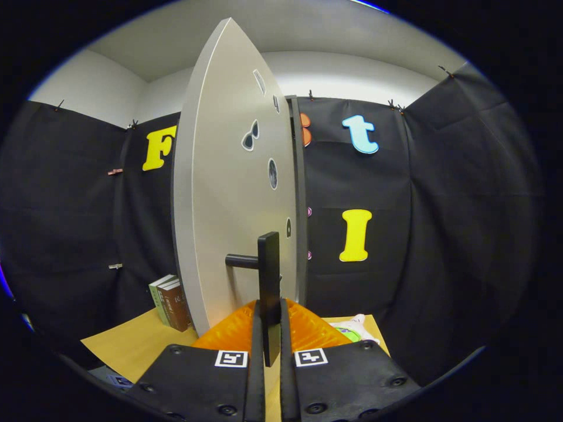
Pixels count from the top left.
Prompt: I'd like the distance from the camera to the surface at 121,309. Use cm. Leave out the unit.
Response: 74.7

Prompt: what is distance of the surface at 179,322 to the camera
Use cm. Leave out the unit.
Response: 56.8

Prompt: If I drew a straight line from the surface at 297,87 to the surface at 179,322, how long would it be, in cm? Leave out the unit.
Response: 154.9

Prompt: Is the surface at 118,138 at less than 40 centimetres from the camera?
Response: No

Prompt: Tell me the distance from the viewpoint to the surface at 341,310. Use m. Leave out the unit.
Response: 0.872

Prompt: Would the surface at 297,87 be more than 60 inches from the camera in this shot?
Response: No

